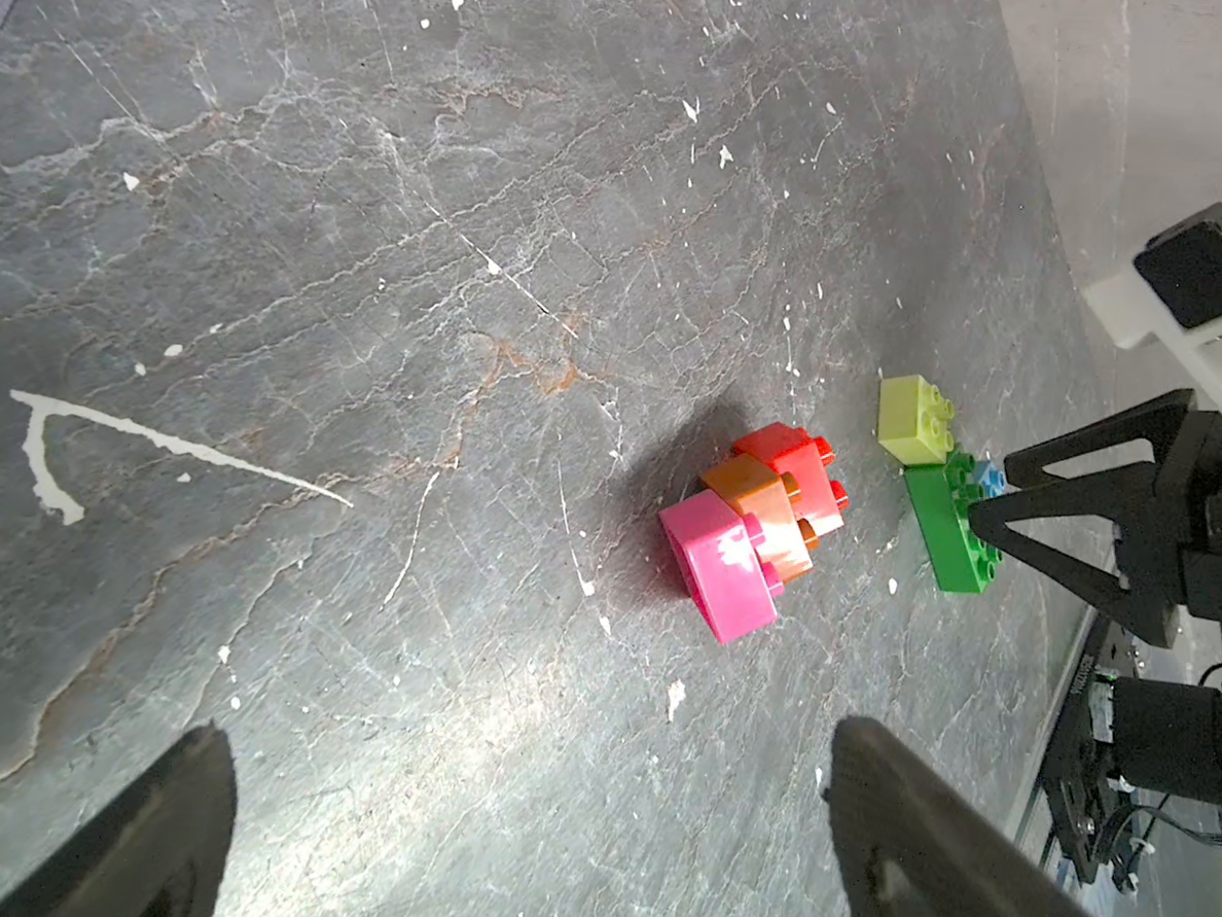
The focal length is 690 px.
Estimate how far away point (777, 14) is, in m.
0.336
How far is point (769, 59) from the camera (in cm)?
32.4
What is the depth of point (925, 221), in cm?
41.9
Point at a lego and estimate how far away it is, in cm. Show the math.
Position in the image: (942, 490)
Endpoints: (937, 465), (979, 591)
Apparent span = √((979 - 937)² + (591 - 465)²) = 133 px
Actual span ≈ 6.5 cm
Depth = focal length · actual span / apparent span = 690 · 6.5 / 133 = 33.7 cm
